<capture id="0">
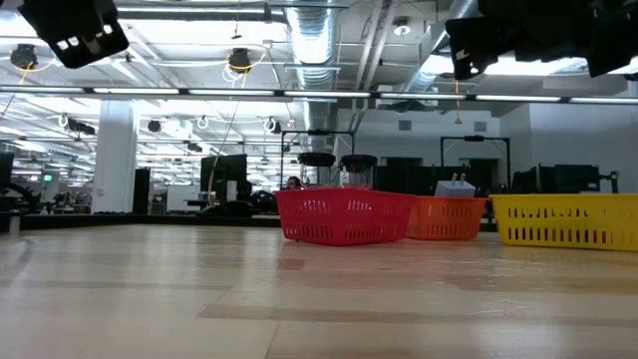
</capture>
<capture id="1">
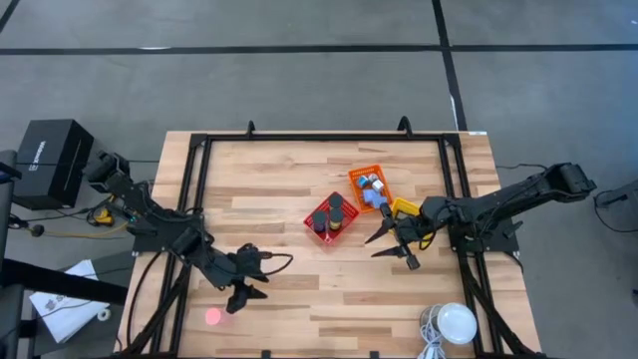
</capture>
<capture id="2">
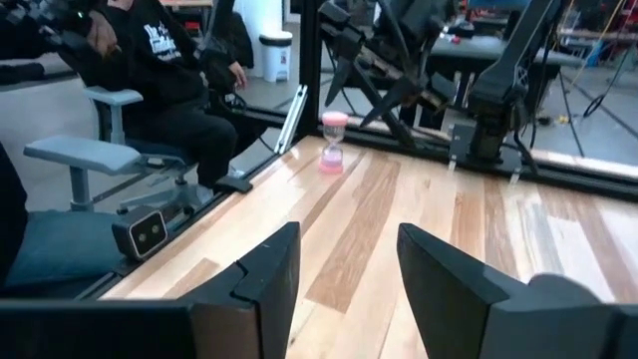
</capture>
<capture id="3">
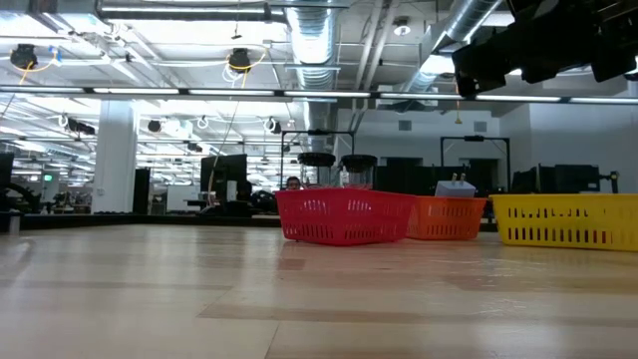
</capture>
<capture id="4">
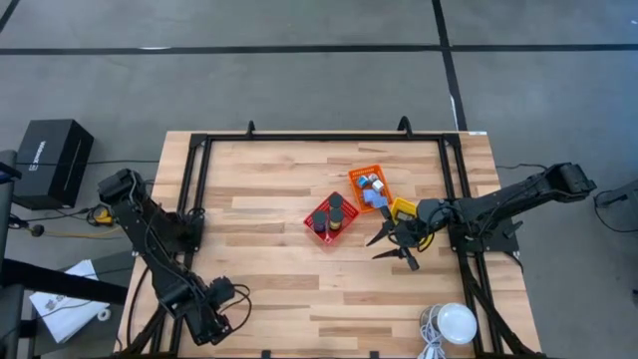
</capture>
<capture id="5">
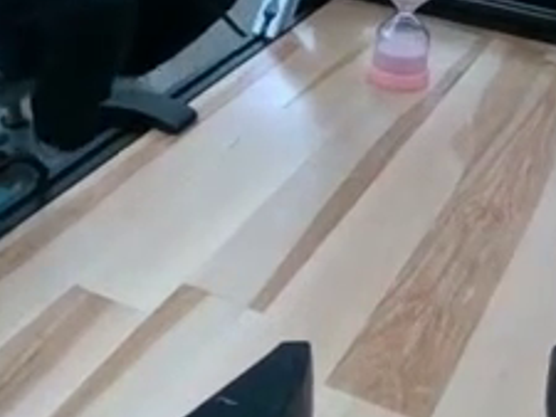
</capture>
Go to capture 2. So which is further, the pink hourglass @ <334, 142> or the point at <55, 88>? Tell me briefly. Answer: The point at <55, 88> is farther.
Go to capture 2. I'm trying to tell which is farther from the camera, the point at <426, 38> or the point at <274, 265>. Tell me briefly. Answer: I'd go with the point at <426, 38>.
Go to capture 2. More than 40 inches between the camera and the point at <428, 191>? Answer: no
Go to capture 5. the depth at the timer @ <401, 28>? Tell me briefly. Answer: I'd say 21.5 inches.
